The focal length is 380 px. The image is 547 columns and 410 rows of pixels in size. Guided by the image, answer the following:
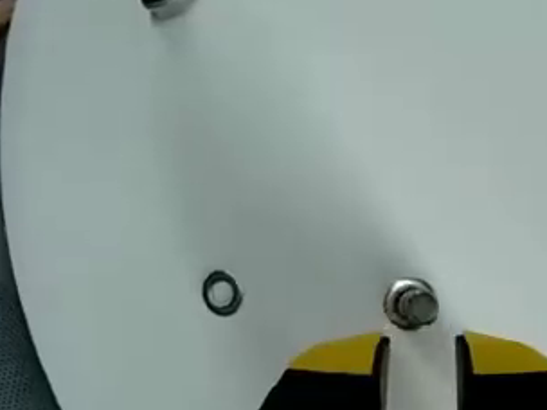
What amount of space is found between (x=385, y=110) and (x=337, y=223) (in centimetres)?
5.5

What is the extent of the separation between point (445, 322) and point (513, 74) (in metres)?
0.12

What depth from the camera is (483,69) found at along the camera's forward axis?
15.2 centimetres

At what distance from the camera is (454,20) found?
0.16 m

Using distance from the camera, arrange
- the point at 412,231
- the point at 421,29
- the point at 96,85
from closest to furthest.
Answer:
the point at 412,231
the point at 421,29
the point at 96,85

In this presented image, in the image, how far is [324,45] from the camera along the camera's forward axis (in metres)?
0.18

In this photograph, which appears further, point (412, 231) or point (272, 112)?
point (272, 112)

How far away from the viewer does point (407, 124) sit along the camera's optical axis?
0.16 meters

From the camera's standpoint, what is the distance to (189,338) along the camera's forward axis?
0.535ft

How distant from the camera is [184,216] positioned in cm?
17.7

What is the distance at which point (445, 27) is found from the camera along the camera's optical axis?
16.2 centimetres

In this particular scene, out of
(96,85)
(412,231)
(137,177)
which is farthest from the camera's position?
(96,85)

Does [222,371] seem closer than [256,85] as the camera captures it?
Yes

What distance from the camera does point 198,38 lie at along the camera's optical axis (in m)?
0.20

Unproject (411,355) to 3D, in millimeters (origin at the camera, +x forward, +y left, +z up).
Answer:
(135, -50, -60)

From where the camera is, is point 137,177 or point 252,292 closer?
point 252,292

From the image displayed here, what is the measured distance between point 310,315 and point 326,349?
52 millimetres

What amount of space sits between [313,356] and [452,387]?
0.07 meters

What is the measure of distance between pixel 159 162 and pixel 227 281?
70 millimetres

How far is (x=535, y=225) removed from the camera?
13.0cm

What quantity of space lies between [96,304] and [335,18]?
0.640ft

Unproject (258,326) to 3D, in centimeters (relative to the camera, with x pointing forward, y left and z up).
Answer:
(15.5, 0.9, -5.0)

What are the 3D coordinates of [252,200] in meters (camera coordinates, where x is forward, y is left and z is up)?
(0.168, 0.009, 0.002)
